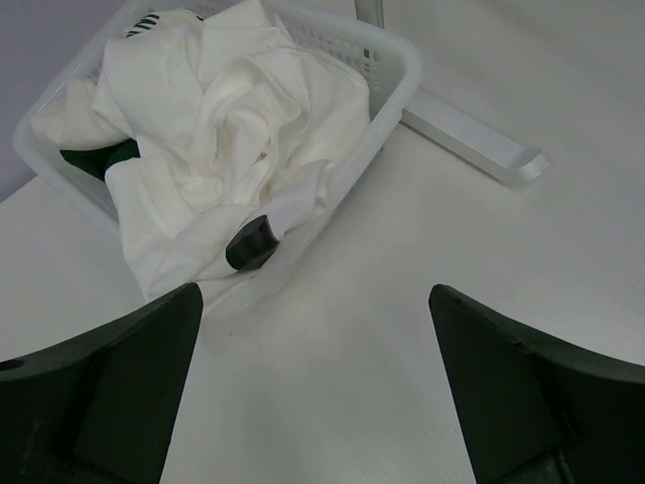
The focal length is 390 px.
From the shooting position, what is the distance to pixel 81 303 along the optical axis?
0.43 m

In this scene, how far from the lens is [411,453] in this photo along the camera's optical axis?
29.6 cm

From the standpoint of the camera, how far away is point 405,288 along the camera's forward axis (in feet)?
1.12

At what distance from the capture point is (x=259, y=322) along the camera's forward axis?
0.37m

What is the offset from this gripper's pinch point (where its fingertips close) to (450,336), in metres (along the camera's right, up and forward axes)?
(0.044, -0.011, -0.019)

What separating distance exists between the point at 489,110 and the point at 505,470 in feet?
1.20

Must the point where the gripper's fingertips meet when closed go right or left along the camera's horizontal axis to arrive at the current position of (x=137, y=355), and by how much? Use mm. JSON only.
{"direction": "left", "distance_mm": 44}

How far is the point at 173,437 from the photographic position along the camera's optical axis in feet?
1.14

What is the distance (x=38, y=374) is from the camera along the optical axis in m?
0.07

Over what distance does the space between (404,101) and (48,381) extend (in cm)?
28.2

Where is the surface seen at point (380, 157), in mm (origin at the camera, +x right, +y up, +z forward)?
(57, 88, 396)

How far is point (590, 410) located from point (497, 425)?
0.123ft

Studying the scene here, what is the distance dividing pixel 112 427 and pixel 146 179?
0.806 ft

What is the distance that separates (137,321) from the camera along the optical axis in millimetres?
104

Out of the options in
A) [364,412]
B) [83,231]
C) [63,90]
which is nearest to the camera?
[364,412]

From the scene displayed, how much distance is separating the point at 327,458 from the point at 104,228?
0.852 ft

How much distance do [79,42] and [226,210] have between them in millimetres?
356

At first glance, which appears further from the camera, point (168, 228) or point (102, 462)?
point (168, 228)

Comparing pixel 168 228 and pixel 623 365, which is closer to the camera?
pixel 623 365

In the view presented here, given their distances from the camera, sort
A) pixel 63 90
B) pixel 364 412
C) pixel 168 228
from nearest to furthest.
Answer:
pixel 168 228, pixel 364 412, pixel 63 90

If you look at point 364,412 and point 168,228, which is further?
point 364,412

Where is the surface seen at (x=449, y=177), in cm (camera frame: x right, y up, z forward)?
(11.8, 6.4, 36.9)

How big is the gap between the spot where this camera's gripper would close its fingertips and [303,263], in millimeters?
228

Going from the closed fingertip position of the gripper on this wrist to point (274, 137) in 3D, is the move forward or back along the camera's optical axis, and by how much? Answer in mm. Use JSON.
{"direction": "forward", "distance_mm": 129}

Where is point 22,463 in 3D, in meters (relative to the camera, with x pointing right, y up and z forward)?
(-0.049, -0.035, 0.063)

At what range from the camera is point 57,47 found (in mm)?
436

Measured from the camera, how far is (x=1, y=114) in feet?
1.49
